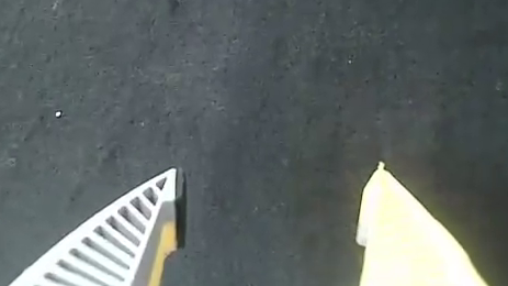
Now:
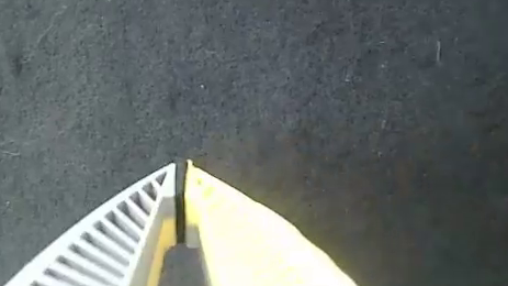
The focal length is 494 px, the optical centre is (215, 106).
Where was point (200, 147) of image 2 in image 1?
[338, 117]
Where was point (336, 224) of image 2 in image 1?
[462, 221]
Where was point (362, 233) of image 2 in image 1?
[487, 235]
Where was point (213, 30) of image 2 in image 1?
[373, 13]
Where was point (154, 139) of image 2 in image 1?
[293, 100]
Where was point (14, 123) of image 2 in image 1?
[161, 54]
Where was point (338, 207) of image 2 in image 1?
[467, 206]
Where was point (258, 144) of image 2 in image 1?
[397, 129]
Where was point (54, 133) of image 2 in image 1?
[197, 72]
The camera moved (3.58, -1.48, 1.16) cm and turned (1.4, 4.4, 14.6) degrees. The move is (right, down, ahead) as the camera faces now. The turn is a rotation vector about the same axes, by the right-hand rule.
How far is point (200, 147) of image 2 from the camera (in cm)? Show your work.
Match in image 1: (338, 117)
Lens distortion: small
Without the rotation = (338, 117) rotated by (-1.4, -4.4, -14.6) degrees = (299, 103)
Parallax in x = 299 − 200 = 99 px
Pixels from centre = 299 − 215 = 84 px
Depth = (focal length × move right − pixels from centre × move ahead) / parallax = (494 × 3.58 − 84 × 1.16) / 99 = (1768.52 − 97.44) / 99 = 1671.08 / 99 = 16.9 cm
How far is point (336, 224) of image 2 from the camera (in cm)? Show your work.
Match in image 1: (462, 221)
Lens distortion: small
Without the rotation = (462, 221) rotated by (-1.4, -4.4, -14.6) degrees = (439, 170)
Parallax in x = 439 − 336 = 103 px
Pixels from centre = 439 − 215 = 224 px
Depth = (focal length × move right − pixels from centre × move ahead) / parallax = (494 × 3.58 − 224 × 1.16) / 103 = (1768.52 − 259.84) / 103 = 1508.68 / 103 = 14.6 cm
